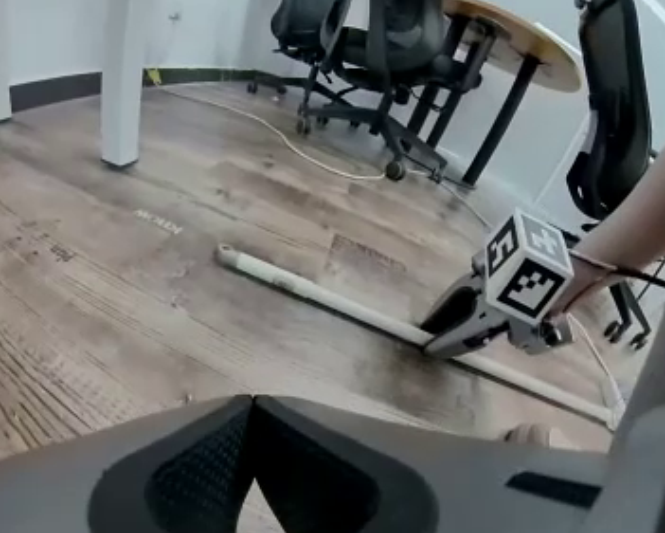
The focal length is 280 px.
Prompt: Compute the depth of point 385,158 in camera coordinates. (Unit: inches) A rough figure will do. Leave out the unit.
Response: 46

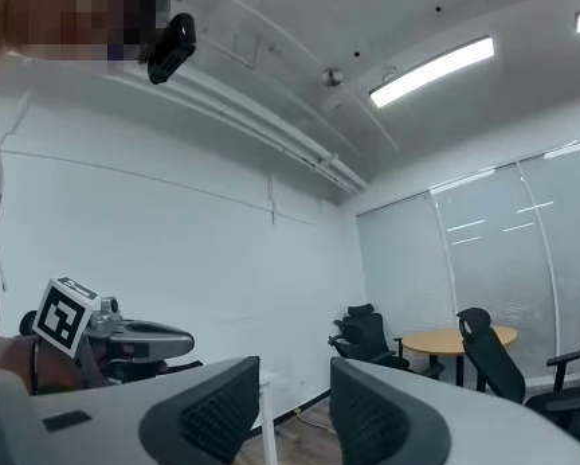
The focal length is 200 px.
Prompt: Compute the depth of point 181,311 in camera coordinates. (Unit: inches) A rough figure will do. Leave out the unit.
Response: 50

